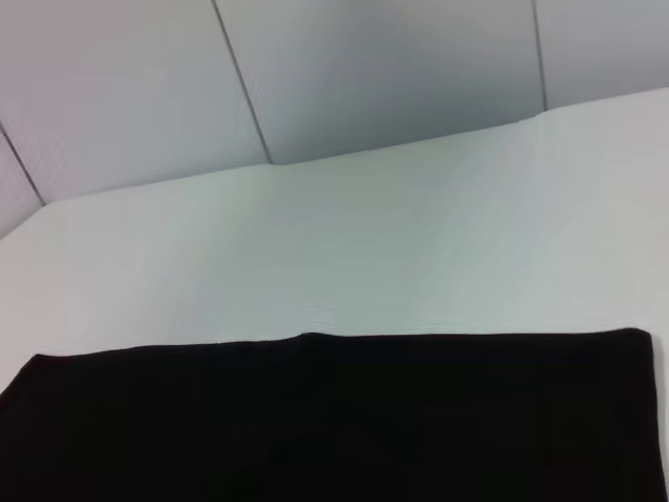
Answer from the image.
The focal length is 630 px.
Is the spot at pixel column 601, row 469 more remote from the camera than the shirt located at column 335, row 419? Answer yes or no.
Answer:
no
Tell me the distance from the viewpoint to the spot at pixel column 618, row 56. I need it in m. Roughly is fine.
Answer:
around 0.76 m
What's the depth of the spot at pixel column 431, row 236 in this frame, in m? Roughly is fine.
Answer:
around 0.61 m
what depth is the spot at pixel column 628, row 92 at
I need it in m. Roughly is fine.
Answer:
around 0.78 m
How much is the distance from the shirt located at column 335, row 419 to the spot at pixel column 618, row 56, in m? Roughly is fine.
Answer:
around 0.59 m
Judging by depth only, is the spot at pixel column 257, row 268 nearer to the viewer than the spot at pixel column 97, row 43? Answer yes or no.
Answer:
yes
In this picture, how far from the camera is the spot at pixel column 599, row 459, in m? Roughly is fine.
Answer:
around 0.35 m
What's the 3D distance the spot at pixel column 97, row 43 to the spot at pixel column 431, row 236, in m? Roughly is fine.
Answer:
around 0.56 m
